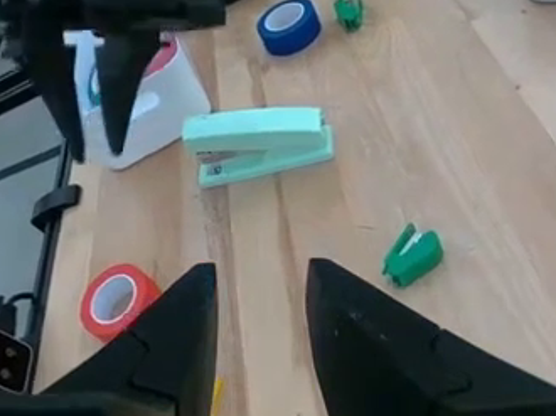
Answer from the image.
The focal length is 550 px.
If the mint-green stapler located at (250,144) got shoved away from the red tape roll located at (123,292), would it move to the right from the camera's view?
Yes.
Cropping away the lower part of the picture bit by bit, which of the red tape roll located at (123,292) or the mint-green stapler located at (250,144) is the last to remain?
The mint-green stapler.
Looking through the back of a transparency of this image, is the dark blue roll located at (288,26) on the left or right of the red tape roll located at (123,292)?
Left.
If a horizontal line swept up the image from its bottom edge, which would it touch first, the red tape roll located at (123,292) or the mint-green stapler located at (250,144)?
The red tape roll.
